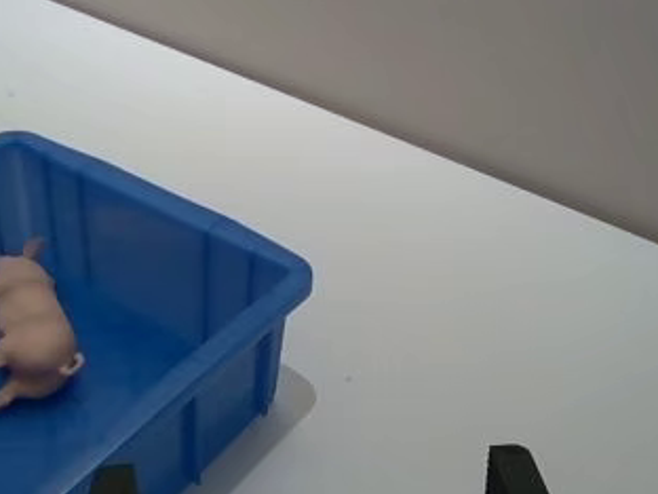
Say the depth of the box located at (169, 207). (in centimetres) Round it. Answer: 36 cm.
does the pig located at (22, 317) exceed 17 cm in distance from the camera Answer: Yes.
Give me the range from the camera to the spot at (429, 391). (in centimetres) Round it. Answer: 38 cm.
How far from the camera would you say the spot at (192, 372) is in centimetres? Round it. Answer: 28 cm.
How far into the scene is the spot at (399, 269), counting from the camera in centimetres? Round it. Answer: 46 cm.
